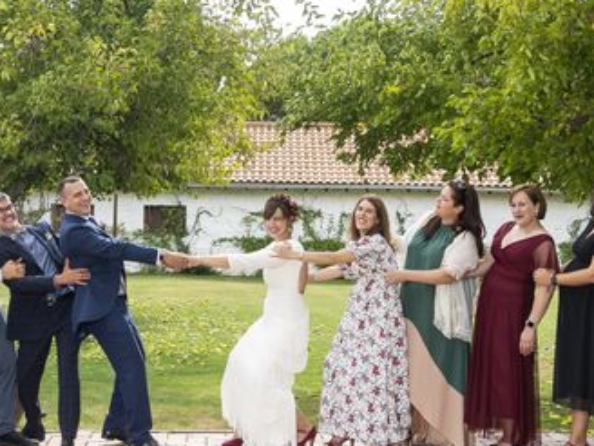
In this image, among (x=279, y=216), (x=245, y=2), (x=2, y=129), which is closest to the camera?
(x=279, y=216)

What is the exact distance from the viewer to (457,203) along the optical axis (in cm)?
926

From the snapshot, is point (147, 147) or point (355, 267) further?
point (147, 147)

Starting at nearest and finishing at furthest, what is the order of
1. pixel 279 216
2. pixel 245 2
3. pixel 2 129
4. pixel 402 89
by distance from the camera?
pixel 279 216
pixel 402 89
pixel 2 129
pixel 245 2

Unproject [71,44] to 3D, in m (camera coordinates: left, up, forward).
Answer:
(3.37, 2.66, 18.45)

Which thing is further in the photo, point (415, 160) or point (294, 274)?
point (415, 160)

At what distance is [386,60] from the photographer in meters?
13.5

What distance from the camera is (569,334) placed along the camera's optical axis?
921 centimetres

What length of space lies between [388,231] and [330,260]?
48cm

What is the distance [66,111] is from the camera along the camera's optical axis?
17907 mm

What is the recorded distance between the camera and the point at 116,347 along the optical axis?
29.7ft

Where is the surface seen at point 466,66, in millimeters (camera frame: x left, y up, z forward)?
(-1649, 1531, 12309)

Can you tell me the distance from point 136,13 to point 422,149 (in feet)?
25.7

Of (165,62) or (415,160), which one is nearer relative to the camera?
(415,160)

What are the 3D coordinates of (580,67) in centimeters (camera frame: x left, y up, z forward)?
(-237, 130, 1064)

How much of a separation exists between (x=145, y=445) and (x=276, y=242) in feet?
5.81

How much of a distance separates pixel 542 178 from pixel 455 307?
3.27 meters

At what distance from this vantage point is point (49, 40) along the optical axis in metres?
18.4

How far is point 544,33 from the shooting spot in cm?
1017

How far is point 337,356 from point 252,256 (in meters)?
0.98

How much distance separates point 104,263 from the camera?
8.97m

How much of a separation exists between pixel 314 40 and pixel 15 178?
583cm

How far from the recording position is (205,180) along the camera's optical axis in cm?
2380
